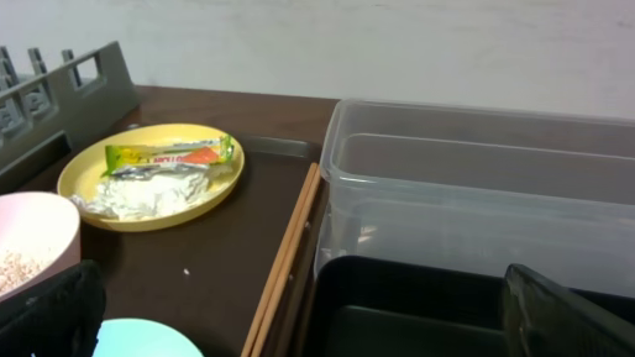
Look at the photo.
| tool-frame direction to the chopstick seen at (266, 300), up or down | down |
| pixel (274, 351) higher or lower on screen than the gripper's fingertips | lower |
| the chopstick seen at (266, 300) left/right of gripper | left |
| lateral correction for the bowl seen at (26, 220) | left |
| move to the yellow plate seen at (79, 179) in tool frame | left: 22.7 cm, down: 12.8 cm, forward: 29.1 cm |
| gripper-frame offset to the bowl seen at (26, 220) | left: 22.4 cm, down: 11.7 cm, forward: 20.1 cm |
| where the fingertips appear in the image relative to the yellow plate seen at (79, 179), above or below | below |
